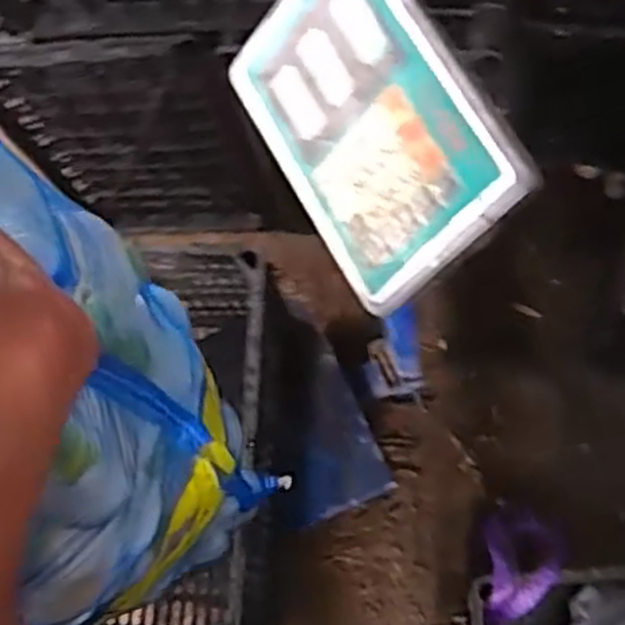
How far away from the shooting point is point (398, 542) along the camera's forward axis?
110.0 cm

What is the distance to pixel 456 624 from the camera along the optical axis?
1.20m

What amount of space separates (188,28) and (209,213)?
0.43 m

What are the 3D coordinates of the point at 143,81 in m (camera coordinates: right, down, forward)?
(-0.193, -0.261, 0.985)

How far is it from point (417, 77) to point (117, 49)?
0.45 meters

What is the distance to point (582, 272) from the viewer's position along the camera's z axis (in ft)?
4.48

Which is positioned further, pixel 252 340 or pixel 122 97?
pixel 122 97

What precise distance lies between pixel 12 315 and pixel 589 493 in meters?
1.18

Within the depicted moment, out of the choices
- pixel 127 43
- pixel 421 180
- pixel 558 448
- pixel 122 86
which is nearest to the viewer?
pixel 421 180

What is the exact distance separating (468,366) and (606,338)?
0.24 metres

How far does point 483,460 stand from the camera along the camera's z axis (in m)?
1.19

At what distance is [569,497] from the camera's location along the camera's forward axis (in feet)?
3.94

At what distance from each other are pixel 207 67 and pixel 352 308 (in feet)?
1.31

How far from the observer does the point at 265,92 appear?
65.4 centimetres

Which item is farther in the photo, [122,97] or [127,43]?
[122,97]

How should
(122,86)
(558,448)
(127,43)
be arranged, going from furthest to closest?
(558,448) → (122,86) → (127,43)

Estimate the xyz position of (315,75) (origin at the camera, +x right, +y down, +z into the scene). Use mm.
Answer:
(3, -168, 617)

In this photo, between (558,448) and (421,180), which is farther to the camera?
(558,448)

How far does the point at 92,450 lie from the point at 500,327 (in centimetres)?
109.8

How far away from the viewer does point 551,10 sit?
1.14 metres

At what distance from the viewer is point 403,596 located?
108.6 cm

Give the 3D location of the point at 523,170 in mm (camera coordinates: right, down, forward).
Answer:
(131, -86, 518)

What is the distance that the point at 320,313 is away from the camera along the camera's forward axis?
46.84 inches
